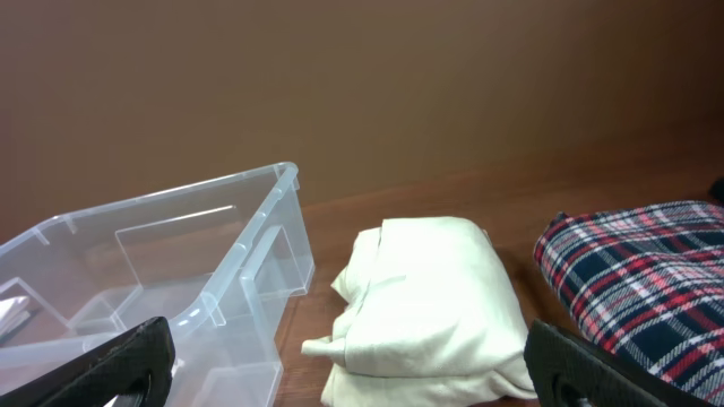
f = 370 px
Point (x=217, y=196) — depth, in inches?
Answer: Close to 18.3 in.
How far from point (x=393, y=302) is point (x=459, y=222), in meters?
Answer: I get 0.127 m.
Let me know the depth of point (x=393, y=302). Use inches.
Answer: I'd say 10.6 in.
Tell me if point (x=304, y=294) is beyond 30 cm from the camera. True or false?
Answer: True.
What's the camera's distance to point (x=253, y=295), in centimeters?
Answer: 29.5 cm or so.
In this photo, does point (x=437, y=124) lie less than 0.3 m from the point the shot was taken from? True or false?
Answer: False.
